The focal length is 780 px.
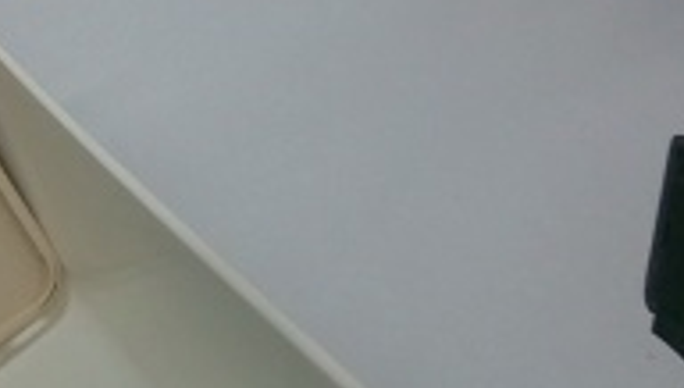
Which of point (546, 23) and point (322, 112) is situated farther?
point (546, 23)

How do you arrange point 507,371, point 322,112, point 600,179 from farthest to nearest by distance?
point 322,112 → point 600,179 → point 507,371

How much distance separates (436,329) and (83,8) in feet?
0.82

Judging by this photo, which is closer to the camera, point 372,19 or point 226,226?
point 226,226

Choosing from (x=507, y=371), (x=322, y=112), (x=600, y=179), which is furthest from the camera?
(x=322, y=112)

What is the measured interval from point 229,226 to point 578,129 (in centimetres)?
14.7

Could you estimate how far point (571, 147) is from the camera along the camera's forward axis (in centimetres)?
31.8

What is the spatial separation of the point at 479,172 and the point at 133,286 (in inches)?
6.13

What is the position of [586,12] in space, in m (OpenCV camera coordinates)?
(0.117, -0.089, 0.389)

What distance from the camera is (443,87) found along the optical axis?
344mm

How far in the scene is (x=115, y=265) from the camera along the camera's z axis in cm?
19.8

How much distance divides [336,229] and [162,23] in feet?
0.53

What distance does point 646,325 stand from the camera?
26.0 cm

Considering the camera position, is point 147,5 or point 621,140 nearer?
point 621,140

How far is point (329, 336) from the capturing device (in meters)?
0.25

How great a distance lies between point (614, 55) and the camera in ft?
1.19

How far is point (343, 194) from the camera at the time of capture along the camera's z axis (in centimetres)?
29.6

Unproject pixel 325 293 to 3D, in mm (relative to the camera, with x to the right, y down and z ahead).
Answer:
(-6, 32, 263)

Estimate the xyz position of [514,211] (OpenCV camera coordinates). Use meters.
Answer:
(0.060, 0.005, 0.292)

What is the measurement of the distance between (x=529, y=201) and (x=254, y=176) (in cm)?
10.2

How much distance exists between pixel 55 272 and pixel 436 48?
20.4 cm

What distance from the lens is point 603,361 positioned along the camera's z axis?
9.83 inches

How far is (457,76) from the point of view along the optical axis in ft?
1.15
